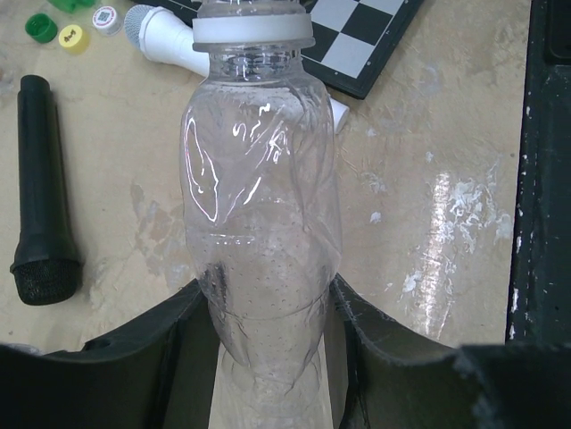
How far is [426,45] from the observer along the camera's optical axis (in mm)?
320

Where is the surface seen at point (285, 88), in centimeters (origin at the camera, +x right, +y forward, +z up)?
(-0.2, 8.5, 3.1)

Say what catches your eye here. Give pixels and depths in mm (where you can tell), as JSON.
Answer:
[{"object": "clear bottle", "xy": [263, 206]}, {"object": "chessboard", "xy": [357, 37], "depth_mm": 309}, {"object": "worktop", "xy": [428, 179], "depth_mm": 291}, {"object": "black microphone", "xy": [40, 197], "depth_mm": 308}]

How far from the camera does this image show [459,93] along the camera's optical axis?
304 mm

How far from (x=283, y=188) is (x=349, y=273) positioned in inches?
8.27

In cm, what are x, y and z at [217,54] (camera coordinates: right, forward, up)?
(-1.8, 8.3, 3.9)

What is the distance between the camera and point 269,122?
84 mm

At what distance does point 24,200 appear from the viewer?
0.307 metres

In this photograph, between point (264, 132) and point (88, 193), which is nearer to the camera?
point (264, 132)

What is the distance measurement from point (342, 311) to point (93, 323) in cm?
29.1

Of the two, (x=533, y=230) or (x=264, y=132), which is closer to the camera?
(x=264, y=132)

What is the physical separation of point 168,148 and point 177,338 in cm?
28.5

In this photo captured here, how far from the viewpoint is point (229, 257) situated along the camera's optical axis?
90 millimetres

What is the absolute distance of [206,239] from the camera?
90 millimetres

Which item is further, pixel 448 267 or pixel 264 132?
pixel 448 267

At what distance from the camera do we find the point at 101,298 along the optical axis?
0.311m

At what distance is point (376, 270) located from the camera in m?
0.281

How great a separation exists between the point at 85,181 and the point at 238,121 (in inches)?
12.61
